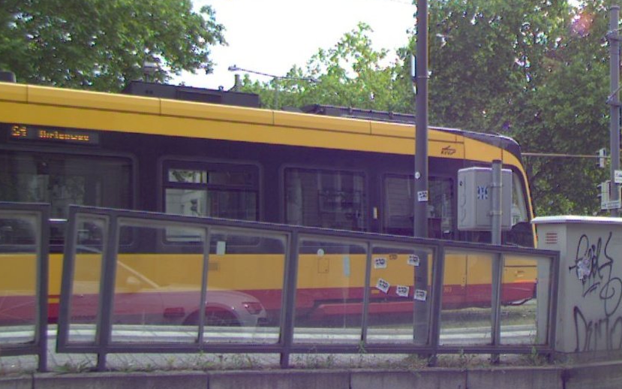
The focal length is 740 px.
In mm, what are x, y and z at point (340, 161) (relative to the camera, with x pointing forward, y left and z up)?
(11835, -489, 496)

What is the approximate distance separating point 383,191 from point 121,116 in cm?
593

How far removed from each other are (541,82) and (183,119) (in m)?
32.7

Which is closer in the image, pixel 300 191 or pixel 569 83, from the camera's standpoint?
pixel 300 191

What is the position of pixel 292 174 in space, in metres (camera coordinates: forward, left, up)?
(14.06, 0.32, 0.36)

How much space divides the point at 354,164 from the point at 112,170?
13.2 feet

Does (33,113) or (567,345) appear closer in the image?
(567,345)

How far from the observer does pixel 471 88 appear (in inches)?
1908

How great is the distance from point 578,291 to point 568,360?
597mm

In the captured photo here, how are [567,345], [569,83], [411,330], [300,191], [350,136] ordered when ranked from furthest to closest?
[569,83] → [300,191] → [350,136] → [567,345] → [411,330]

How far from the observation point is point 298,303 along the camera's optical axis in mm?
11438

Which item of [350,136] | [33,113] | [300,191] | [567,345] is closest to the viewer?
[567,345]

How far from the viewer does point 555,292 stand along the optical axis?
620 centimetres

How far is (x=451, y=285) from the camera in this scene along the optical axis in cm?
1249

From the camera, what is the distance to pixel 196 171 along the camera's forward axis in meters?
11.8

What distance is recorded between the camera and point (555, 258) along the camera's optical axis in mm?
6189

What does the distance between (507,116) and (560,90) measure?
5648 mm

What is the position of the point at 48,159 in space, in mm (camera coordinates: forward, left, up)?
(11110, 3672, 462)

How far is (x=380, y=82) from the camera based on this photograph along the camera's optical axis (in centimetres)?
5684

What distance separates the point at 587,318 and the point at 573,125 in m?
35.1

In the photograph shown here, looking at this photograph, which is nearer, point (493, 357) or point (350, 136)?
point (493, 357)

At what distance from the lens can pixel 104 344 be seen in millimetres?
4590

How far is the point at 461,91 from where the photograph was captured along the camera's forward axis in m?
48.8
